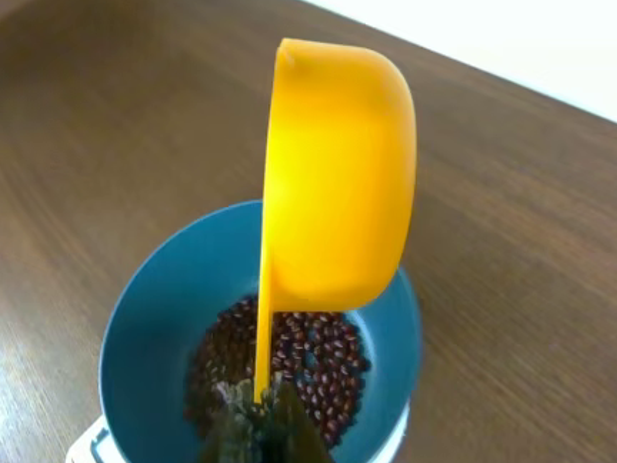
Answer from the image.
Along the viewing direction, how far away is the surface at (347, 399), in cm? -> 27.0 cm.
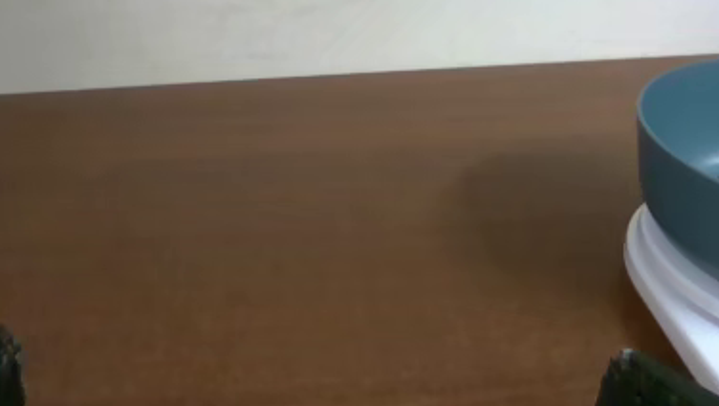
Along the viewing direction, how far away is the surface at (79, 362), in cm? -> 31.8 cm.
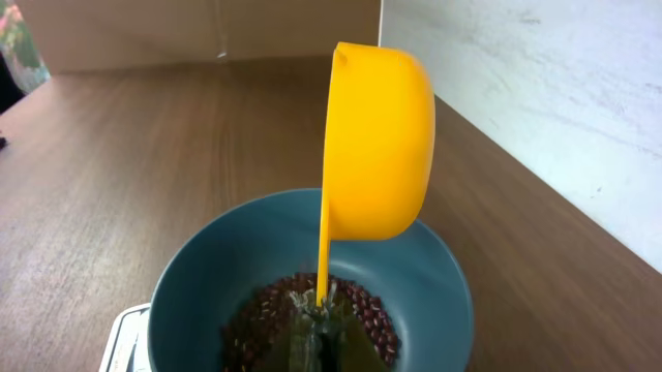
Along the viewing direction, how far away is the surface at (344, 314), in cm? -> 7.7 cm.
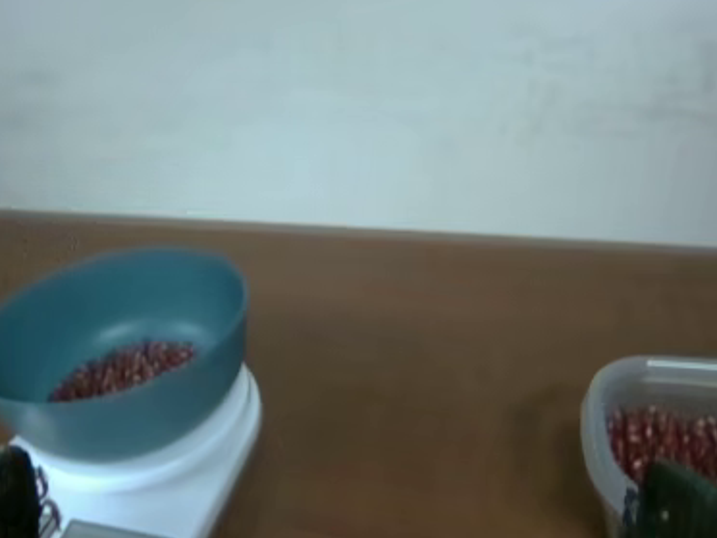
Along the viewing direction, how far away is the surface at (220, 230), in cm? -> 71.6 cm.
